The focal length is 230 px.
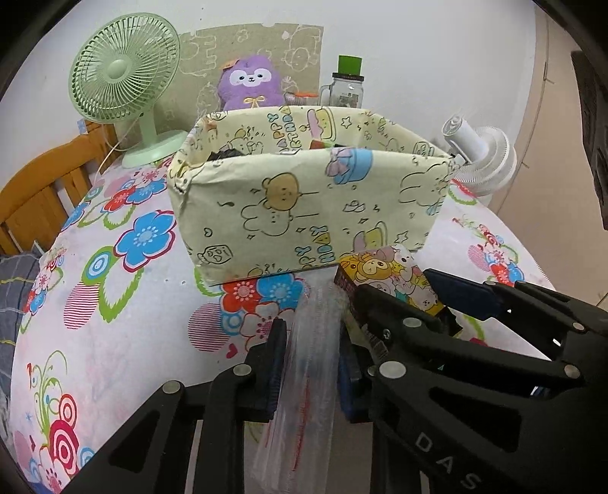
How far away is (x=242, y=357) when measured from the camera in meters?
0.14

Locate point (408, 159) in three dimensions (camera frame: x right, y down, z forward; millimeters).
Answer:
(63, -65, 124)

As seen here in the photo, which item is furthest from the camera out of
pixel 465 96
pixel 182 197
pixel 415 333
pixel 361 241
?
pixel 465 96

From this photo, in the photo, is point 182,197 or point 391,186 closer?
point 182,197

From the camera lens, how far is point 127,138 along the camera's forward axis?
1.335 ft

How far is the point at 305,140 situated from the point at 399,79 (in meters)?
0.57

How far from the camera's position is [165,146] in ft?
1.18

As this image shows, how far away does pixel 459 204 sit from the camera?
0.28 metres

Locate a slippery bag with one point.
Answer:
(308, 380)

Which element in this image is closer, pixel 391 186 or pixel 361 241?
pixel 391 186

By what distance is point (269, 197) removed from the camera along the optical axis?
0.12 metres

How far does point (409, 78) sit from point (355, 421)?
2.684ft

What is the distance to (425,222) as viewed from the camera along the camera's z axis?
17.4 centimetres

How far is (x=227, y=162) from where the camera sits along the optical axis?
0.330 ft

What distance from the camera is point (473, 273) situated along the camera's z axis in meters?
0.19

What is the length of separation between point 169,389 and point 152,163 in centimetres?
44.4

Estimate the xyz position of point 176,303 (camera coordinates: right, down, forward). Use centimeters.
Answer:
(-10.1, 2.9, 16.0)

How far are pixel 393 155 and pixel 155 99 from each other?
415mm
